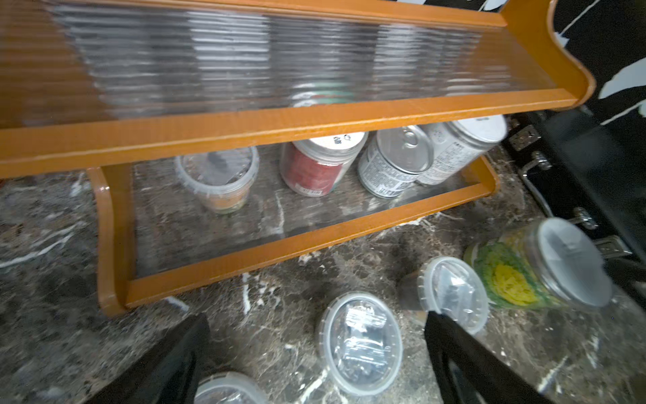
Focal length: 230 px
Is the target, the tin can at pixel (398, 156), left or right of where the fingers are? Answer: Right
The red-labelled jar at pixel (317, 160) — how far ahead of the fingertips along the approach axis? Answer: 148 millimeters
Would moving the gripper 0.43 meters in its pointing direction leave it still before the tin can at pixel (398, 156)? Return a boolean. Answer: False
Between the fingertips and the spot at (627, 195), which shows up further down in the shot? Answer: The fingertips
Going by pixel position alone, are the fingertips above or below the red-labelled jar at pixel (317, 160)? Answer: Below
